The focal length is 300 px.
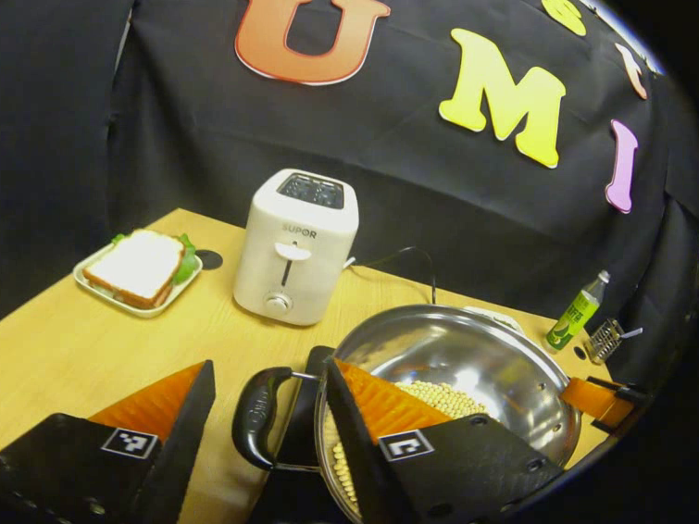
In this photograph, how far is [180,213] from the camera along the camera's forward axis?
0.499 meters

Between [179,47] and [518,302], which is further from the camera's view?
[518,302]

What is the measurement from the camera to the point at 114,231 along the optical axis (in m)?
0.554

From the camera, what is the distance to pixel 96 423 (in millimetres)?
55

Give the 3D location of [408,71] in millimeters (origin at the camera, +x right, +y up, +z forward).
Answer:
(149, 426, 480)

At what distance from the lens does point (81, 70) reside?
27.4cm

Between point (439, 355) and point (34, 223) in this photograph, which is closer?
point (439, 355)

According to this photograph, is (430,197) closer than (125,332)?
No

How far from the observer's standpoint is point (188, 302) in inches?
11.92

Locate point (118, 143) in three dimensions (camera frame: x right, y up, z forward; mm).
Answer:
(-498, 301, 455)

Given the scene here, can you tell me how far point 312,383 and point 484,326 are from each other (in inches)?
7.23

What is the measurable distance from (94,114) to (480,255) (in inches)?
36.37

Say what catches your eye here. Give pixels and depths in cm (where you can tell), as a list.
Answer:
- sandwich tray (156, 310): 25.2 cm
- wooden worktop (60, 357): 15.6 cm
- dark induction cooktop (296, 497)
- toaster (296, 260): 28.7 cm

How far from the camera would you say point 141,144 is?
1.546 feet

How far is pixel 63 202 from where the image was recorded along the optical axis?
38.4cm

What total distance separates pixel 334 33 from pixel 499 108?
398mm

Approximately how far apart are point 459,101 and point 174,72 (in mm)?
609

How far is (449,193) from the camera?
59.3 centimetres
